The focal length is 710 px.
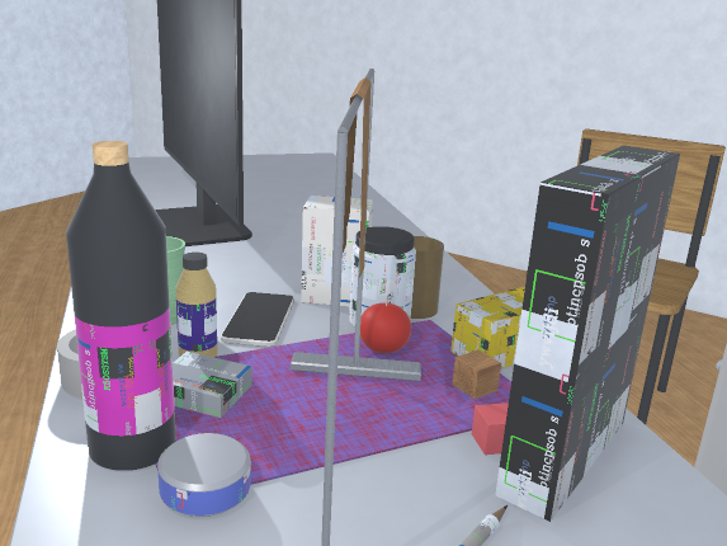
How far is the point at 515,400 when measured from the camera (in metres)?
0.644

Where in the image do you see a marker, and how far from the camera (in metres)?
(475, 539), 0.613 metres

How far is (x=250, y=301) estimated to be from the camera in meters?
1.050

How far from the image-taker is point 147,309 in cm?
63.1

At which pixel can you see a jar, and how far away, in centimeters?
[383,269], 93.9 centimeters

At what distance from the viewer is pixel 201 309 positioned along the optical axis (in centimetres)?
85.8

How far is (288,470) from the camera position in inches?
27.39

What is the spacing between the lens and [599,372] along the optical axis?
66.5cm

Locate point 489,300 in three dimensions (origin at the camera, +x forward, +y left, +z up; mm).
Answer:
(938, -163, -35)

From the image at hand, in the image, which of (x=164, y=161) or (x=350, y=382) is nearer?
(x=350, y=382)

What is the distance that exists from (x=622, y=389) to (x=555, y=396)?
0.183 m

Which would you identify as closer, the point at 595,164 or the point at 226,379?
the point at 595,164

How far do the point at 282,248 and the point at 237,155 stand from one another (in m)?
0.272

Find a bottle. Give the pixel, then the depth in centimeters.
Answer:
(122, 316), 61.9 centimeters

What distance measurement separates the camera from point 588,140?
2393 mm

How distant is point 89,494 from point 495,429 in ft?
1.319

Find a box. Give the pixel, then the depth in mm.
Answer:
(581,320), 586 mm

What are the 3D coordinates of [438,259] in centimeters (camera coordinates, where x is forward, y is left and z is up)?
(102.4, -10.6, 1.9)

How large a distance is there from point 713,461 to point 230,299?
1.133m

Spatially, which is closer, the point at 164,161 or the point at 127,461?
the point at 127,461

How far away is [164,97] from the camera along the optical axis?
152.7 centimetres
